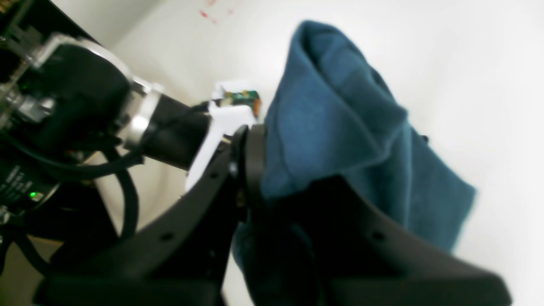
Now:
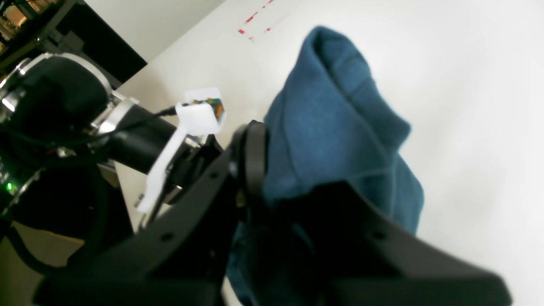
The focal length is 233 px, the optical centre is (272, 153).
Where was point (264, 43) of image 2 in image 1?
[228, 27]
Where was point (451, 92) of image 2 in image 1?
[398, 64]
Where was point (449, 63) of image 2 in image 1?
[397, 38]
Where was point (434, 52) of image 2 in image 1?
[384, 28]
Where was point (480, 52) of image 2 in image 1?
[423, 27]
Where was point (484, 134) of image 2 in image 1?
[426, 100]
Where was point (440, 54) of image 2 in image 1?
[389, 30]
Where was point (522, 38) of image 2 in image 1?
[458, 12]
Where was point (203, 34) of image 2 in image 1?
[166, 19]
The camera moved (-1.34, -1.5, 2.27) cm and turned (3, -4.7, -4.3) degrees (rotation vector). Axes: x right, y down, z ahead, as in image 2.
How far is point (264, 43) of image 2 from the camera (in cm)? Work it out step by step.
Same point in image 1: (228, 27)
Lens distortion: small
Corrected for the turn = (228, 27) rotated by (-3, 4.7, 4.3) degrees = (257, 41)
Disparity in x = 257 - 264 = -7 px, too small to triangulate
Estimated depth ≈ 43.2 cm
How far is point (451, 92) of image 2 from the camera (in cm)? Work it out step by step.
Same point in image 1: (398, 64)
Lens distortion: small
Corrected for the turn = (398, 64) rotated by (-3, 4.7, 4.3) degrees = (428, 84)
Disparity in x = 428 - 451 = -23 px
Pixels from centre = 428 - 272 = 156 px
Depth = (focal length × move right - pixels from centre × move ahead) / disparity = (233 × (-1.34) - 156 × 2.27) / (-23) = (-312.22 - 354.12) / (-23) = -666.34 / (-23) = 29.0 cm
